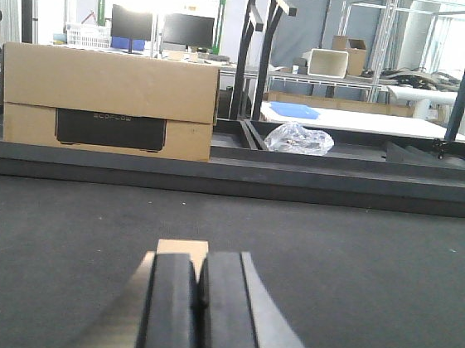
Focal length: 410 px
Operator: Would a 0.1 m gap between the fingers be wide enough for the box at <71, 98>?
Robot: Nope
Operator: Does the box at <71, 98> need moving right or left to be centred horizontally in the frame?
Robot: Right
